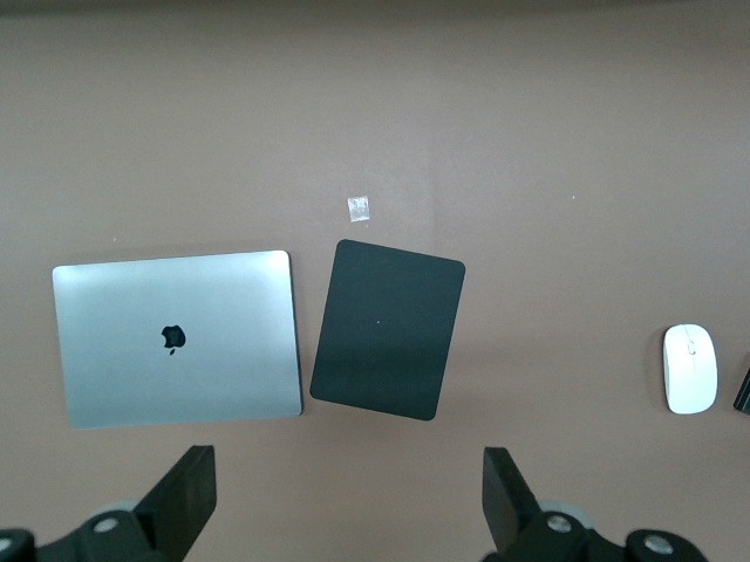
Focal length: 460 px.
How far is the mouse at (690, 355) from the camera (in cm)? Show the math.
Real span ≈ 11.0 cm
Edge pixels: (690, 324), (690, 413)
Span in the image = 413 - 324 = 89 px
Depth = focal length × real span / span in the image = 460 × 11.0 / 89 = 56.9 cm
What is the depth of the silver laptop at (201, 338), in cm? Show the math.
Real span ≈ 30.2 cm
Edge pixels: (60, 349), (294, 332)
Span in the image = √((294 - 60)² + (349 - 332)²) = 235 px
Depth = focal length × real span / span in the image = 460 × 30.2 / 235 = 59.1 cm
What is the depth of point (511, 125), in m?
0.551
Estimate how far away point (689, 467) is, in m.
0.575
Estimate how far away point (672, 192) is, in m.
0.552
